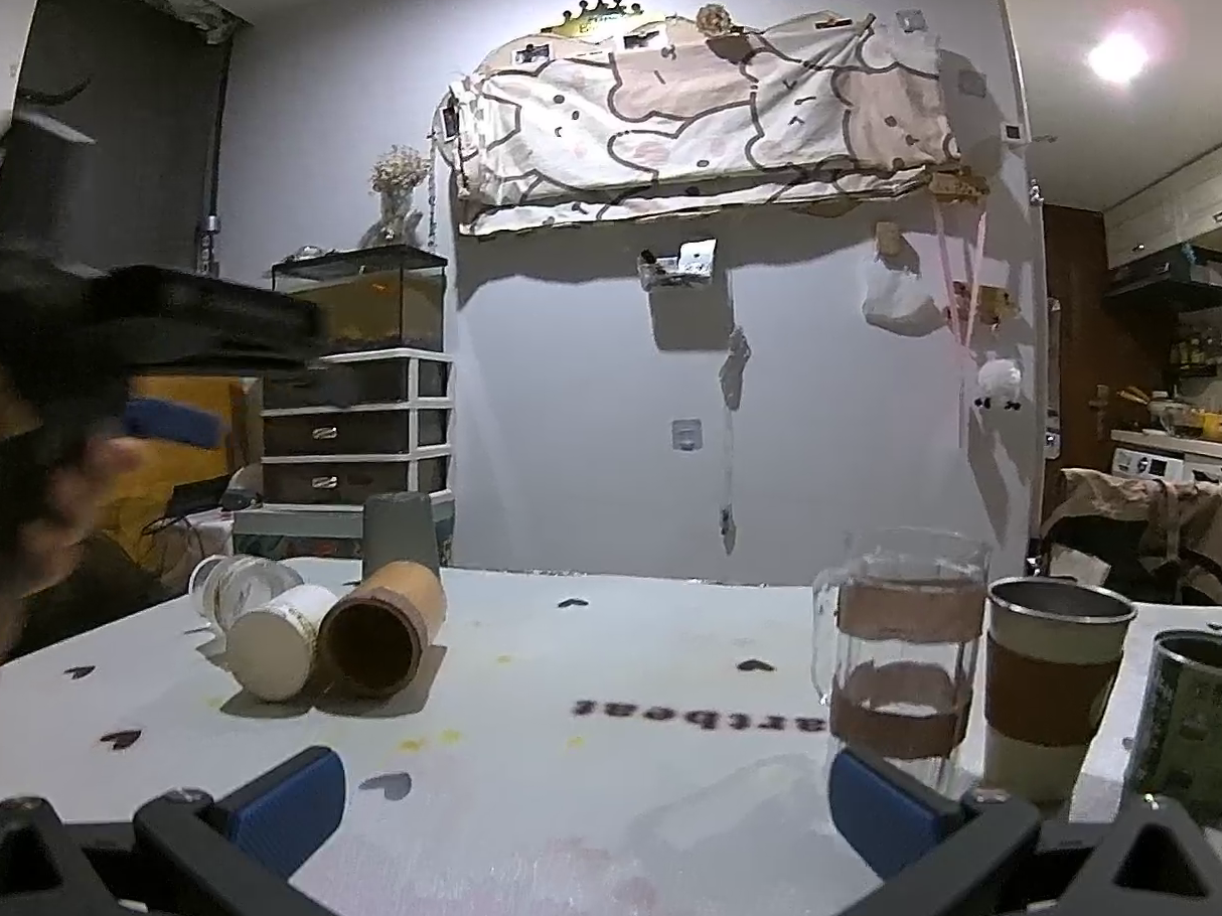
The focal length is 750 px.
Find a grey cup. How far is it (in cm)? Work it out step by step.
Pixel: (402, 539)
Edges: (361, 537), (436, 531)
Apparent span = sqrt((436 - 361)**2 + (537 - 531)**2) = 75 px
Physical span ~ 6.4 cm
Distance = focal length * physical span / apparent span = 750 * 6.4 / 75 = 64.0 cm
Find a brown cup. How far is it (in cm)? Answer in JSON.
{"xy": [382, 634], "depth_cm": 49.8}
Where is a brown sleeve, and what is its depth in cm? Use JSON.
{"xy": [1051, 690], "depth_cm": 29.9}
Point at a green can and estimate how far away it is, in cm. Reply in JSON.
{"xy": [1197, 725], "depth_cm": 27.0}
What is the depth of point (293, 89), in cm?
136.8
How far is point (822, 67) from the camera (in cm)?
108.5
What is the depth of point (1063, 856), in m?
0.07
